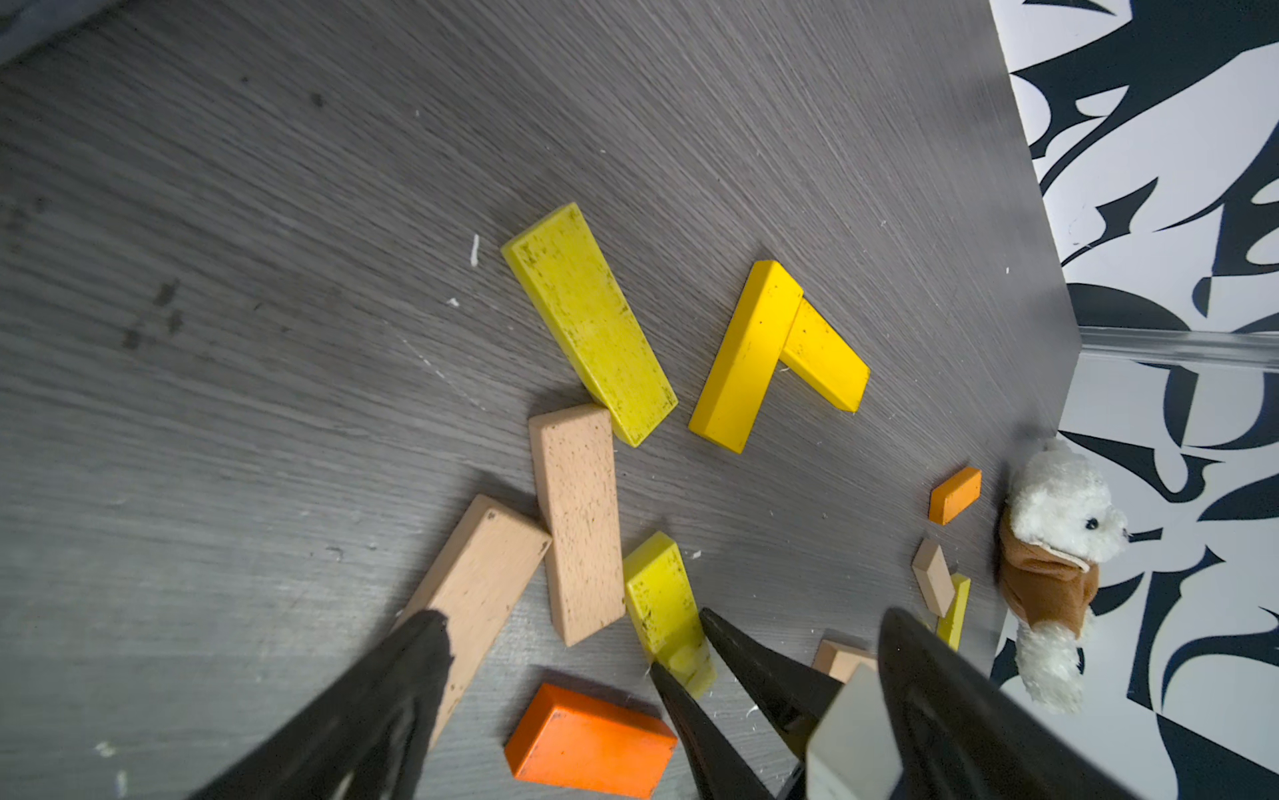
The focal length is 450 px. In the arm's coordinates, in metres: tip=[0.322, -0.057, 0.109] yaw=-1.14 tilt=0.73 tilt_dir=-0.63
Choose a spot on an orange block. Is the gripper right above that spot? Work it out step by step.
Orange block: at (583, 743)
Where the gripper would land: (511, 511)
Gap right in the picture ≈ 0.028 m
Gap up in the picture ≈ -0.105 m
Picture right, in the arm's axes = (cos(yaw), sin(yaw)) = (cos(-1.14), sin(-1.14)) = (0.418, -0.909)
Picture up, in the arm's axes = (-sin(yaw), cos(yaw)) = (0.909, 0.418)
Move = gap right * picture right + gap up * picture up = 0.028 * (0.418, -0.909) + (-0.105) * (0.909, 0.418) = (-0.084, -0.069) m
Target = tip + move = (0.322, -0.057) + (-0.084, -0.069) = (0.238, -0.126) m
Distance to move = sqrt((-0.084)^2 + (-0.069)^2) = 0.109 m
Lined up (within 0.02 m)? 0.109 >= 0.02, so no
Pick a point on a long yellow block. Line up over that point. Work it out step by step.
Long yellow block: at (557, 262)
Where the gripper would land: (511, 511)
Gap right in the picture ≈ 0.019 m
Gap up in the picture ≈ 0.082 m
Picture right, in the arm's axes = (cos(yaw), sin(yaw)) = (cos(-1.14), sin(-1.14)) = (0.418, -0.909)
Picture up, in the arm's axes = (-sin(yaw), cos(yaw)) = (0.909, 0.418)
Move = gap right * picture right + gap up * picture up = 0.019 * (0.418, -0.909) + 0.082 * (0.909, 0.418) = (0.082, 0.017) m
Target = tip + move = (0.322, -0.057) + (0.082, 0.017) = (0.404, -0.040) m
Distance to move = sqrt(0.082^2 + 0.017^2) = 0.084 m
Lined up before the move (within 0.02 m)? 0.084 >= 0.02, so no
